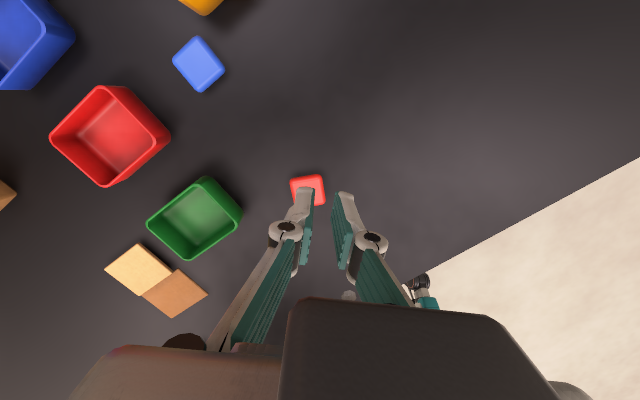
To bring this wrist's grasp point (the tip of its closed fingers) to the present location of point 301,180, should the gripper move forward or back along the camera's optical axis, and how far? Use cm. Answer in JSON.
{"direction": "forward", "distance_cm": 13.0}

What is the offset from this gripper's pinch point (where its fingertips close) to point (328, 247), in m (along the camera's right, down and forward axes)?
(0.009, 0.056, 0.180)

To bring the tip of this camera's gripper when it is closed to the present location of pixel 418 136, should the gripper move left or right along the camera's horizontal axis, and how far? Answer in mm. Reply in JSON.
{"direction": "right", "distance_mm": 112}

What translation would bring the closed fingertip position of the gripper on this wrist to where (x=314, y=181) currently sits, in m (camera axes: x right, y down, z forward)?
(-0.009, -0.032, 0.130)

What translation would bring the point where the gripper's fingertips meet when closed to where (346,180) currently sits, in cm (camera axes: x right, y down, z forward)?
(3.0, -3.4, 14.3)

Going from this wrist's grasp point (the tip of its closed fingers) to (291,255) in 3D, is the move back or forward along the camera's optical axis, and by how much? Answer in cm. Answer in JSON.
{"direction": "back", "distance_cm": 5.8}

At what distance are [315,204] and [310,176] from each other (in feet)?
0.12

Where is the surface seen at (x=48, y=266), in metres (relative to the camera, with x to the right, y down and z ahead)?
(-0.379, 0.093, 0.356)

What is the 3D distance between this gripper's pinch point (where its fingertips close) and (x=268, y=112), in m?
0.17

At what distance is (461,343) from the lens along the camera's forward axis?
0.105 feet

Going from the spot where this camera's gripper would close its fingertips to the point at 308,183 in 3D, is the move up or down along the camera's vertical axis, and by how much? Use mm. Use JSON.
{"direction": "up", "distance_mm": 30}

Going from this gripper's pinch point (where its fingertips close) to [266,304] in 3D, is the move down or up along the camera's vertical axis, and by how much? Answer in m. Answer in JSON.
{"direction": "down", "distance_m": 0.025}

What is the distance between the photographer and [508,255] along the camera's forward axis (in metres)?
1.26

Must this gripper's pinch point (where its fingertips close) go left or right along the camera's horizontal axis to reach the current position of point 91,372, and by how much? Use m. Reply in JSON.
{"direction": "left", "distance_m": 0.040}

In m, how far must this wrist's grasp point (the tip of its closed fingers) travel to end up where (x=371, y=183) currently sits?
0.16

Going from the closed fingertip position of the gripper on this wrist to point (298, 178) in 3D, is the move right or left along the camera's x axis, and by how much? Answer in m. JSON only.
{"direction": "left", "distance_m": 0.028}

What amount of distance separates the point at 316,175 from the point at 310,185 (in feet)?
0.05

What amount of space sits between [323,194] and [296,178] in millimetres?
38

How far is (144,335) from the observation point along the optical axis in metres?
0.41

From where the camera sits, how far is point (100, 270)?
0.36m
